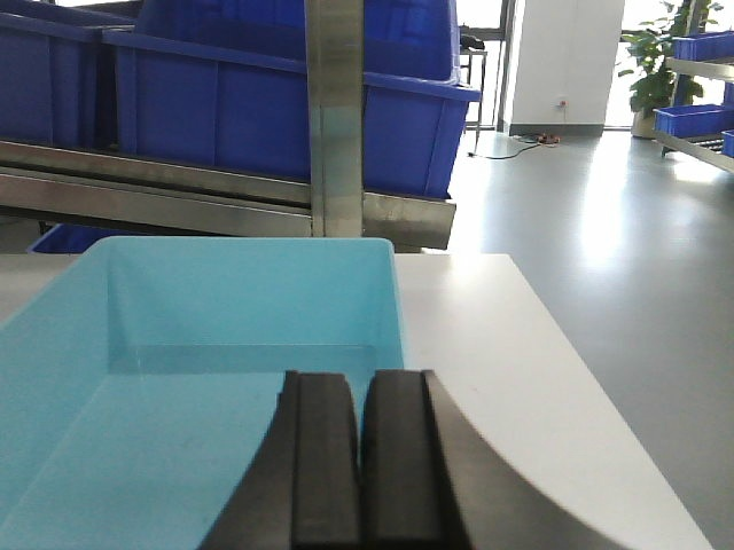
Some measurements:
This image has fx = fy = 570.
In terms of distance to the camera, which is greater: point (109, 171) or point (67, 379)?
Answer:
I think point (109, 171).
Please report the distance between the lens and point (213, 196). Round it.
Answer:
Looks like 77 centimeters.
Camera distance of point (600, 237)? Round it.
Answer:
Approximately 269 centimeters.
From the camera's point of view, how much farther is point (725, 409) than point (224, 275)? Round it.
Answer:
About 105 centimeters further away.
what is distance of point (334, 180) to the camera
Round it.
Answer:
The camera is 72 centimeters from point (334, 180).
